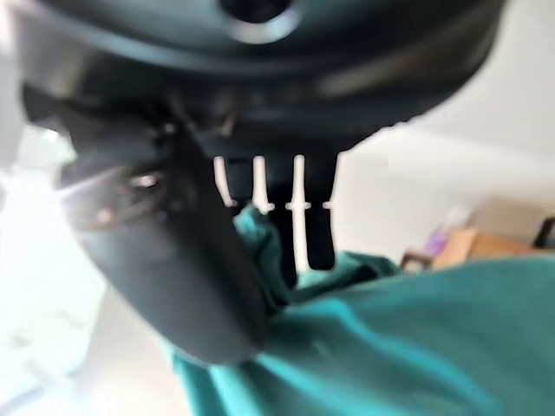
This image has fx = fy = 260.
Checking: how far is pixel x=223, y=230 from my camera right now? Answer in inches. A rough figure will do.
Approximately 3in.
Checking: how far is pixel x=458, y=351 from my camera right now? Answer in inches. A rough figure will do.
Approximately 4in.
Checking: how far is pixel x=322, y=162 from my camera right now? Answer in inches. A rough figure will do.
Approximately 5in.
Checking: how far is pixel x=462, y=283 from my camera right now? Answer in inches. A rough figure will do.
Approximately 5in.
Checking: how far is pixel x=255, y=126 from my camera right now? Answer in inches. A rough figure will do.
Approximately 2in.
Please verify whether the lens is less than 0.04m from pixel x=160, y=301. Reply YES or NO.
NO.
